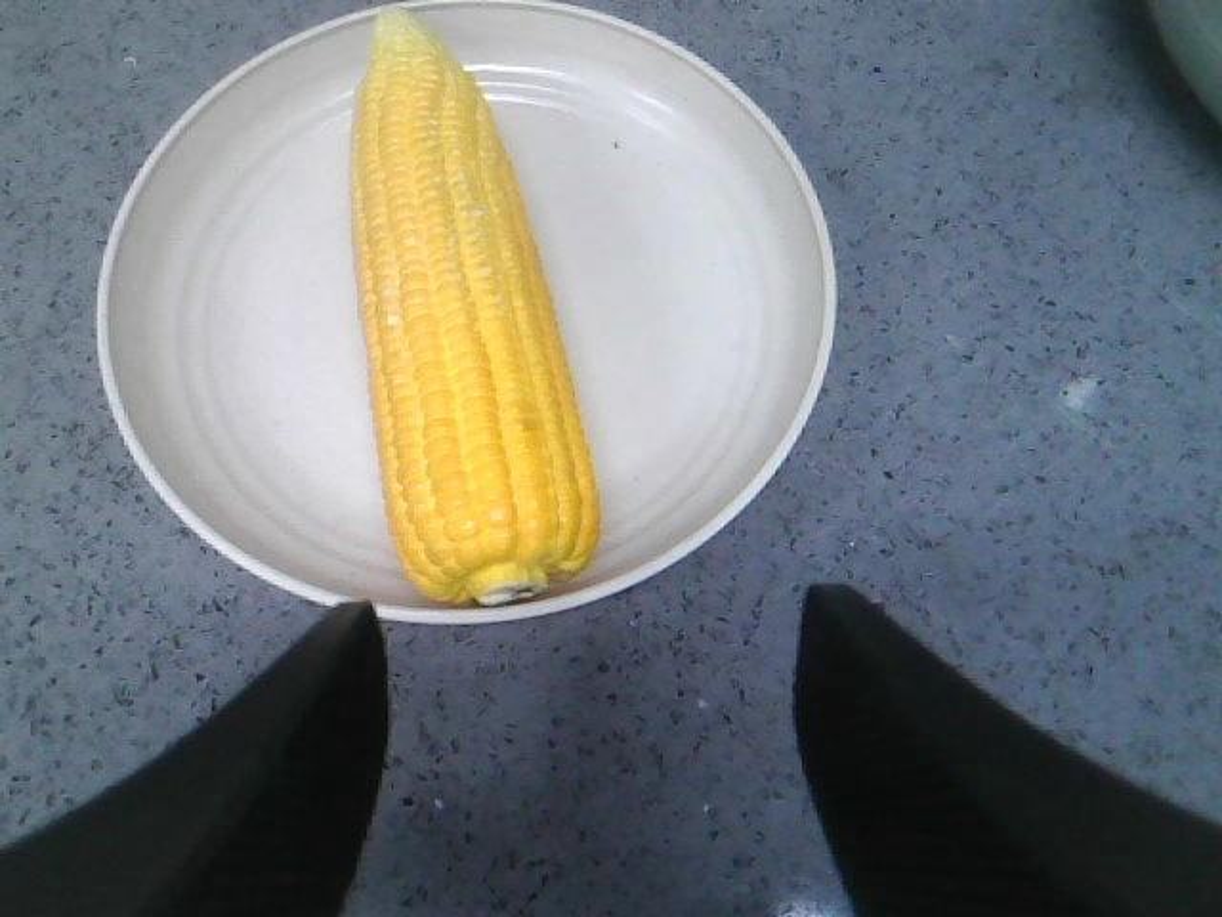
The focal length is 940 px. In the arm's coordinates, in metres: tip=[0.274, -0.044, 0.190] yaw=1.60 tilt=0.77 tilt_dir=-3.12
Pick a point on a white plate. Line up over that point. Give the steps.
White plate: pixel (680, 228)
Spot straight below the gripper: (575, 722)
Error right in the picture ≈ 0.031 m
Error up in the picture ≈ 0.142 m
Picture right, in the arm's axes = (cos(yaw), sin(yaw)) = (cos(1.60), sin(1.60)) = (-0.029, 1.000)
Picture up, in the arm's axes = (-sin(yaw), cos(yaw)) = (-1.000, -0.029)
Move = error right · picture right + error up · picture up = 0.031 · (-0.029, 1.000) + 0.142 · (-1.000, -0.029) = (-0.143, 0.027) m
Goal = tip + move = (0.274, -0.044) + (-0.143, 0.027) = (0.131, -0.017) m
Distance to move = √((-0.143)² + 0.027²) = 0.146 m
Already lined up (within 0.02 m)? 0.146 ≥ 0.02, so no
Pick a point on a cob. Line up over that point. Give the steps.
Cob: pixel (489, 488)
Spot straight below the gripper: (575, 722)
Error right in the picture ≈ -0.019 m
Error up in the picture ≈ 0.044 m
Picture right, in the arm's axes = (cos(yaw), sin(yaw)) = (cos(1.60), sin(1.60)) = (-0.029, 1.000)
Picture up, in the arm's axes = (-sin(yaw), cos(yaw)) = (-1.000, -0.029)
Move = error right · picture right + error up · picture up = -0.019 · (-0.029, 1.000) + 0.044 · (-1.000, -0.029) = (-0.043, -0.020) m
Goal = tip + move = (0.274, -0.044) + (-0.043, -0.020) = (0.231, -0.064) m
Distance to move = √((-0.043)² + (-0.020)²) = 0.047 m
Already lined up (within 0.02 m)? 0.047 ≥ 0.02, so no
